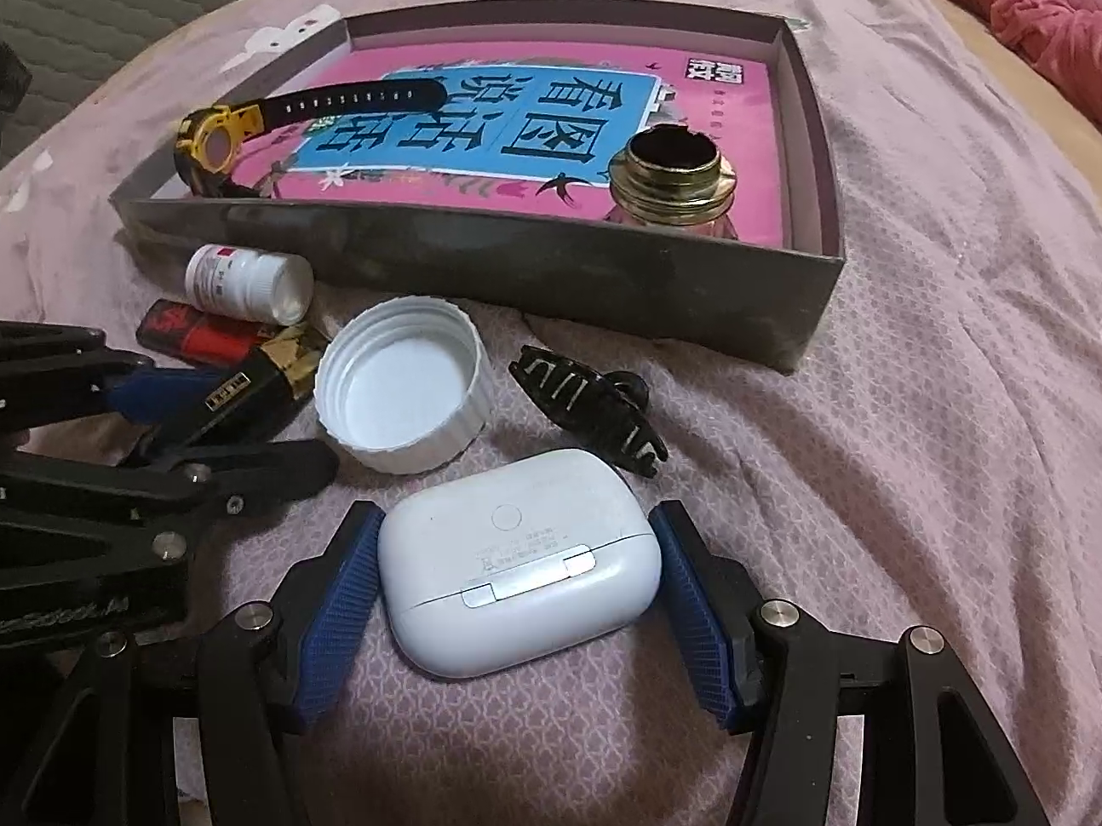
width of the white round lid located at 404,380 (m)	0.05
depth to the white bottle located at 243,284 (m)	0.16
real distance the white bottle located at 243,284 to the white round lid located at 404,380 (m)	0.07
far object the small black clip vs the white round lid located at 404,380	white round lid
